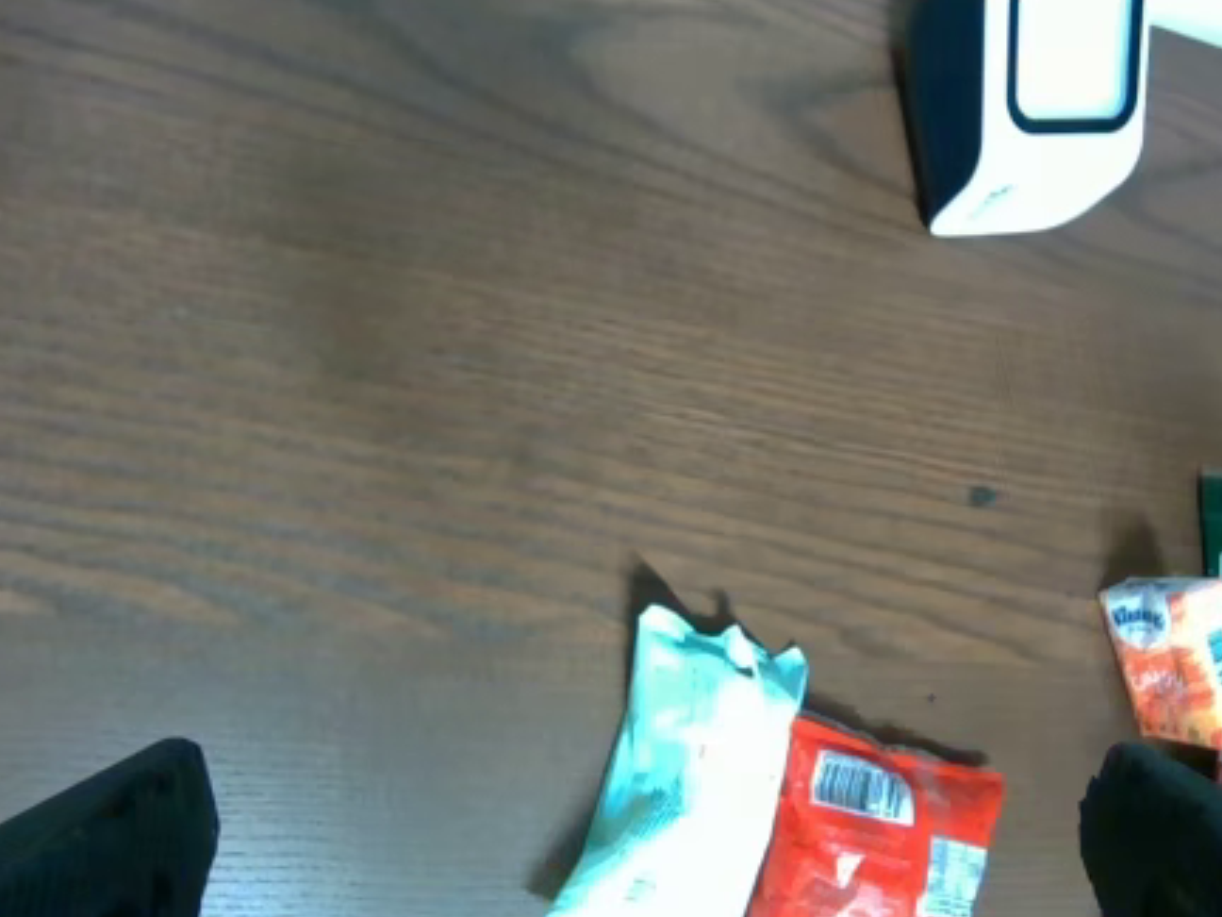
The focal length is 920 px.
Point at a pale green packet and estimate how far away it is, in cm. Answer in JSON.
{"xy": [654, 892], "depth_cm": 33.6}
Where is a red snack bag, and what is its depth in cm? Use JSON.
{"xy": [889, 810], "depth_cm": 36.5}
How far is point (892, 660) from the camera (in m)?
0.408
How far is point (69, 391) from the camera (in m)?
0.320
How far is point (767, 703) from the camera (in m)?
0.358
